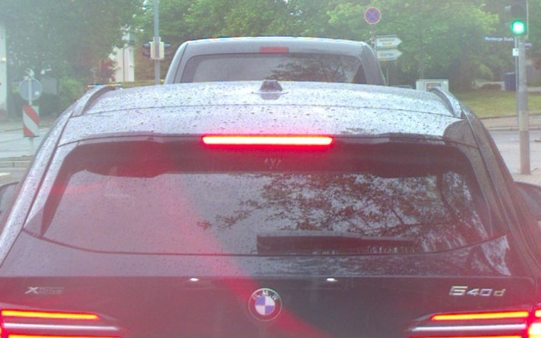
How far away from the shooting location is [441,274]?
5.34 meters

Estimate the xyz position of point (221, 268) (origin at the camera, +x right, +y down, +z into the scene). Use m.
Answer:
(-0.12, 0.24, 5.30)

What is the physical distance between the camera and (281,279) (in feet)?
17.5

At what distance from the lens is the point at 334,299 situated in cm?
528

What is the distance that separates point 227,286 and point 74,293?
15.8 inches

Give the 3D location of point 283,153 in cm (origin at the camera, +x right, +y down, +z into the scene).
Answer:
(3, -4, 536)

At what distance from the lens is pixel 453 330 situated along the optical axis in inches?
208

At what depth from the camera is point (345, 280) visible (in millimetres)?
5313

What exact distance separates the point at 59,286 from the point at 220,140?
1.75 ft

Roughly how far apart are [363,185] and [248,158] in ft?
1.32

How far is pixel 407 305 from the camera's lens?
5328 mm

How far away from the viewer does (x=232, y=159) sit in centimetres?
566

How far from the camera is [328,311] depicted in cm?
530

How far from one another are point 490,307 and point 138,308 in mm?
876

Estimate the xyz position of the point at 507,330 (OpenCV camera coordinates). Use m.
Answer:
(0.59, 0.40, 5.33)

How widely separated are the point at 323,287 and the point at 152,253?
44 cm

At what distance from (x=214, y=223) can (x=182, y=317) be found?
9.6 inches

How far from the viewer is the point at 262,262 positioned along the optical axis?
533cm
